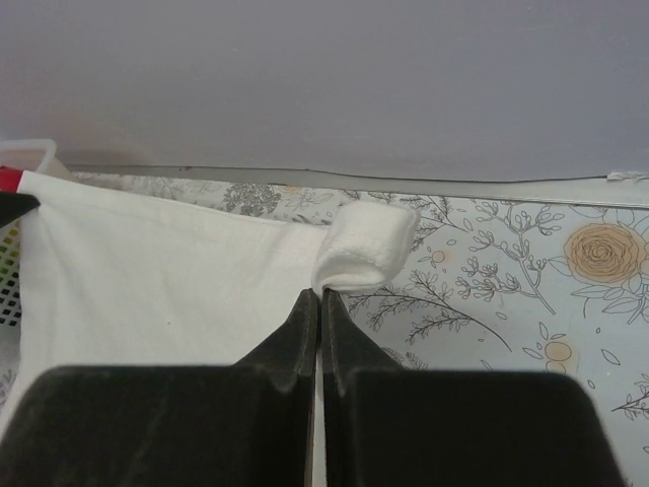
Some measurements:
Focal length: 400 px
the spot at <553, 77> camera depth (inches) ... 8
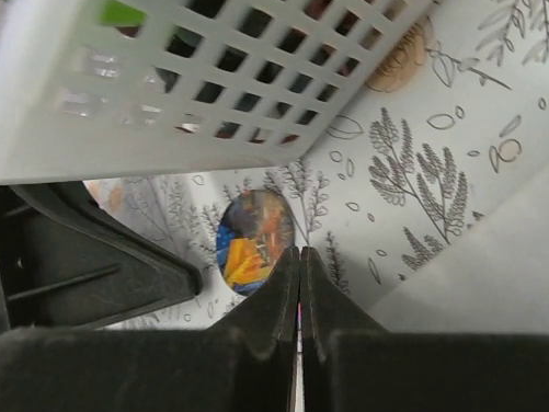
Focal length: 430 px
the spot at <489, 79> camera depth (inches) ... 5
